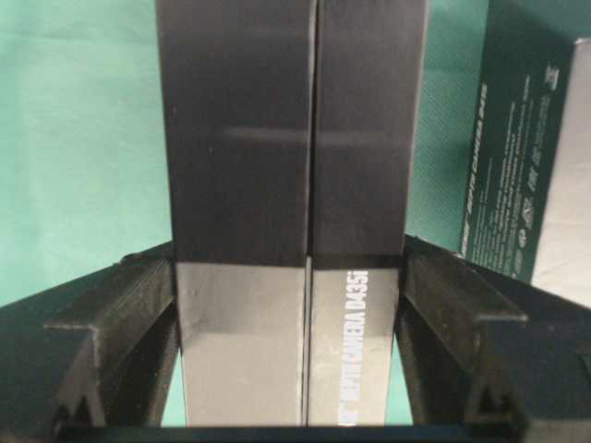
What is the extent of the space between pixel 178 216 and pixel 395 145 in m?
0.047

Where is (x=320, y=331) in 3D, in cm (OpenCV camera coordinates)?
(0.7, 2.3, 13.6)

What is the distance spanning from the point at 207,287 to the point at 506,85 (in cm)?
11.7

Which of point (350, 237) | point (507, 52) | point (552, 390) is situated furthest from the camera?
point (507, 52)

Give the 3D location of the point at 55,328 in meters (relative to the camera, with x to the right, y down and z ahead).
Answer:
(-0.035, 0.015, 0.088)

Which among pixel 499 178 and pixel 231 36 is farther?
pixel 499 178

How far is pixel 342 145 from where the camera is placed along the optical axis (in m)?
0.121

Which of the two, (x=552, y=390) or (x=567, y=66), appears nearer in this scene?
(x=552, y=390)

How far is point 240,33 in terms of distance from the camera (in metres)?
0.113

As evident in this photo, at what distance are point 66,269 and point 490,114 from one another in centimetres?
19.4

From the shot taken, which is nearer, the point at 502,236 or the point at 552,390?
the point at 552,390

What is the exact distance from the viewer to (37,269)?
0.907 feet

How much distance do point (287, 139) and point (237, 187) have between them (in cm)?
1.4

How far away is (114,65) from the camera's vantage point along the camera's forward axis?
228 mm

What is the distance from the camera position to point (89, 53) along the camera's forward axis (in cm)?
22.8

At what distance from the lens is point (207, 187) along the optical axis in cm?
12.4

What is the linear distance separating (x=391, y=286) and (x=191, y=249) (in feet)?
0.146

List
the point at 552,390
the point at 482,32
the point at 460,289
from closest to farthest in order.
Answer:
the point at 552,390
the point at 460,289
the point at 482,32

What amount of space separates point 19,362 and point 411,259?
0.269ft

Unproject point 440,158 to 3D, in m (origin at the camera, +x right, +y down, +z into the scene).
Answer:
(0.059, -0.028, 0.238)

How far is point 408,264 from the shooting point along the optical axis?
5.23 inches

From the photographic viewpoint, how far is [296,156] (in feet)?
0.399

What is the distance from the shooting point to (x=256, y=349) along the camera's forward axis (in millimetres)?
137
